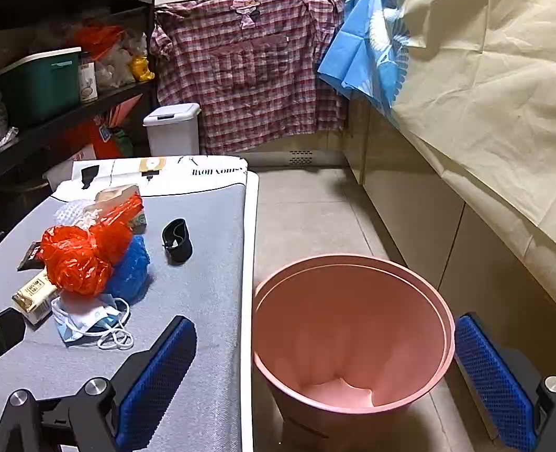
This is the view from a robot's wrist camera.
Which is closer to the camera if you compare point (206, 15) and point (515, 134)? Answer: It's point (515, 134).
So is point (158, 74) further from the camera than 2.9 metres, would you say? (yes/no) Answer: No.
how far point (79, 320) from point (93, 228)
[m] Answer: My estimate is 0.10 metres.
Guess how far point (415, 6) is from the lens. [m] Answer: It's 0.41 metres away.
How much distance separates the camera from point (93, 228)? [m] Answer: It's about 0.32 metres away.
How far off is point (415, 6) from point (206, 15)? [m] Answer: About 0.97 metres.
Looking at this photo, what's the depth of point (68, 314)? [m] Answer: 0.29 metres, roughly.
